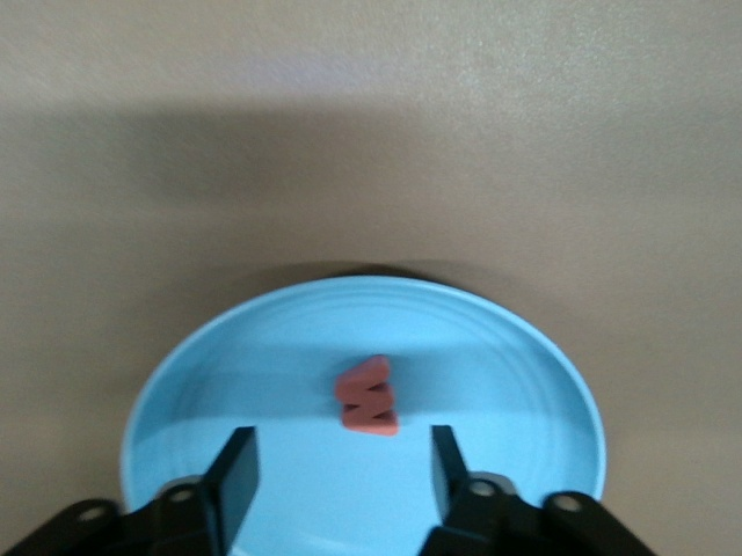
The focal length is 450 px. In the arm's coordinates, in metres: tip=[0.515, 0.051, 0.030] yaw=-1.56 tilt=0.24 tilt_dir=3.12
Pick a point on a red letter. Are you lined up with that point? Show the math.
Red letter: pixel (368, 395)
Where the gripper would land: (347, 404)
Error right in the image ≈ 0.009 m
Error up in the image ≈ 0.005 m
Image right, in the arm's axes = (cos(yaw), sin(yaw)) = (cos(-1.56), sin(-1.56)) = (0.011, -1.000)
Image up, in the arm's axes = (-sin(yaw), cos(yaw)) = (1.000, 0.011)
Move = error right · image right + error up · image up = 0.009 · (0.011, -1.000) + 0.005 · (1.000, 0.011) = (0.005, -0.009) m
Goal = tip + move = (0.515, 0.051) + (0.005, -0.009) = (0.520, 0.042) m
Length of the move = √(0.005² + (-0.009)²) = 0.010 m
Lined up (within 0.02 m)? 0.010 < 0.02, so yes
